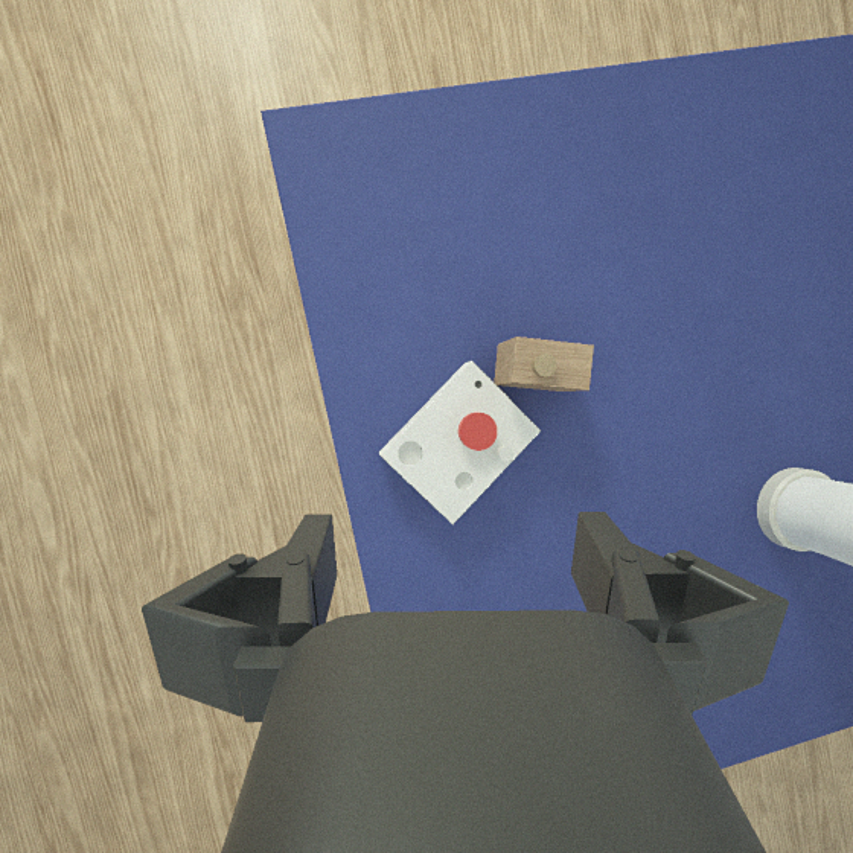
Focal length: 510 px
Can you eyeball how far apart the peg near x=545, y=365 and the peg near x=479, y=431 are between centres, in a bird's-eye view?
8 cm
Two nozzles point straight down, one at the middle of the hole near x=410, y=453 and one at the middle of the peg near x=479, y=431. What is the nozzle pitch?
7 cm
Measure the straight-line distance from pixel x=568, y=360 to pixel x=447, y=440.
13 cm
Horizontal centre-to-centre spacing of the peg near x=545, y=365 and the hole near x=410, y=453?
14 cm
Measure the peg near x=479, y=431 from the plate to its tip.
1 cm
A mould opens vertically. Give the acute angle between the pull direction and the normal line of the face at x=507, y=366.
89°
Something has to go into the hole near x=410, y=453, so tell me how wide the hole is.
2 cm
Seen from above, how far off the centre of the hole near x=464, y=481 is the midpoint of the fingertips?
8 cm
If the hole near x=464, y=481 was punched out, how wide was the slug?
2 cm
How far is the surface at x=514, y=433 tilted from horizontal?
0°
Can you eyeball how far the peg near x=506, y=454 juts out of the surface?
1 cm
